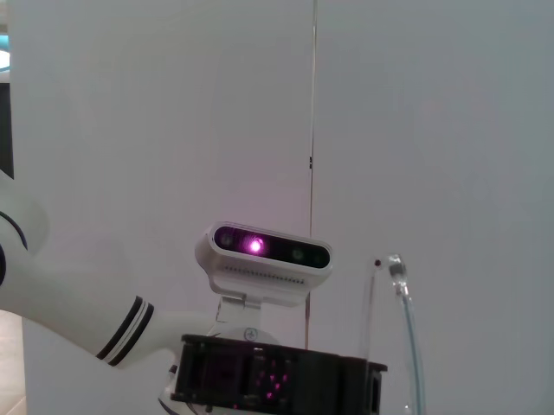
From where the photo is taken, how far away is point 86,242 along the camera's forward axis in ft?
2.32

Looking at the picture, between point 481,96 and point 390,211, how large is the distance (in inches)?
7.46

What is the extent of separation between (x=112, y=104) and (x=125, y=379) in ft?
1.22

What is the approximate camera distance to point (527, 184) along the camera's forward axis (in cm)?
70.2

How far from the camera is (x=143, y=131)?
2.277 ft

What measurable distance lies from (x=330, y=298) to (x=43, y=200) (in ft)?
1.33

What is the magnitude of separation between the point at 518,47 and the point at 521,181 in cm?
17.2

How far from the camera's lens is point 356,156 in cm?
69.6

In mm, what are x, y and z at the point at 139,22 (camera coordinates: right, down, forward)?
(-183, -240, 678)

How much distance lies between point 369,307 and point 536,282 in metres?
0.23

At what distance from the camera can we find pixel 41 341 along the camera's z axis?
72.2 centimetres

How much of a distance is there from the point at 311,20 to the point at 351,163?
0.628 ft

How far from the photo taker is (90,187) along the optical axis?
2.300 ft

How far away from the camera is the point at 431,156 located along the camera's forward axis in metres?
0.70

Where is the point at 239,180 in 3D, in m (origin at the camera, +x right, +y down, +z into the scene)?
(-0.058, -0.038, 0.699)

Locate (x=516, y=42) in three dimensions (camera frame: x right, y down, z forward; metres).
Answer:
(0.301, -0.214, 0.682)

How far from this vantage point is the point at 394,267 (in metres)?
0.71

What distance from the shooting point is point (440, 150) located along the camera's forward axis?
696 millimetres
